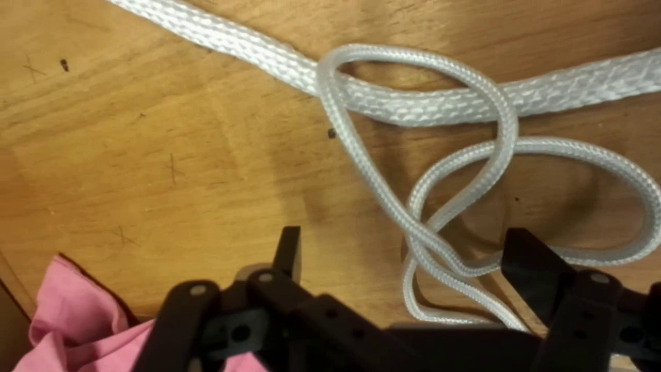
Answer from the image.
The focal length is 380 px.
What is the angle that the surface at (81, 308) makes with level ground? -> Approx. 9°.
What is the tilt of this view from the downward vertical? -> Approx. 28°.
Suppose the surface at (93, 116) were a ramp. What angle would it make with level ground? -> Approx. 0°.
